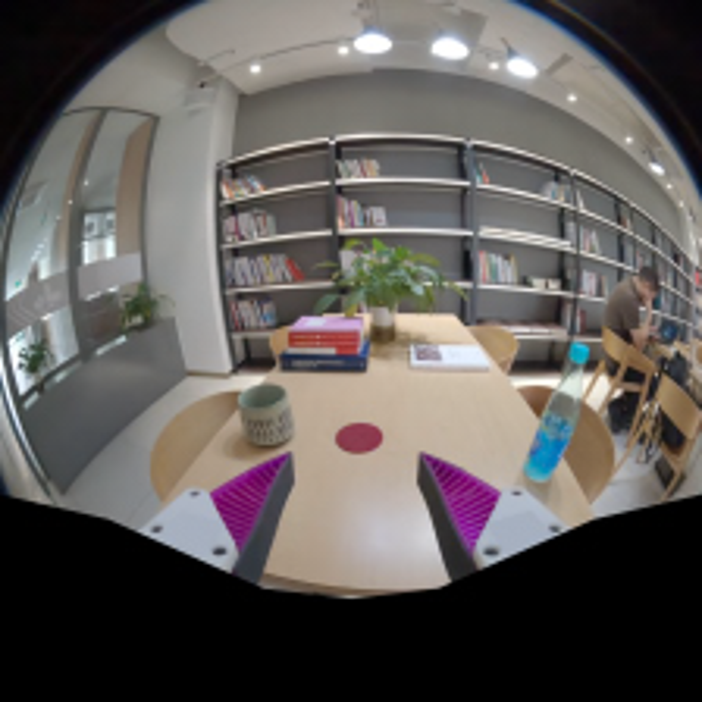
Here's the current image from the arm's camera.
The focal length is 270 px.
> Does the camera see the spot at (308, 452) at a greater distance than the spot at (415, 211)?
no
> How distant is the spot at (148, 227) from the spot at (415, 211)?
2.63 metres
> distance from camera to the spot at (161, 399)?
2.00 metres
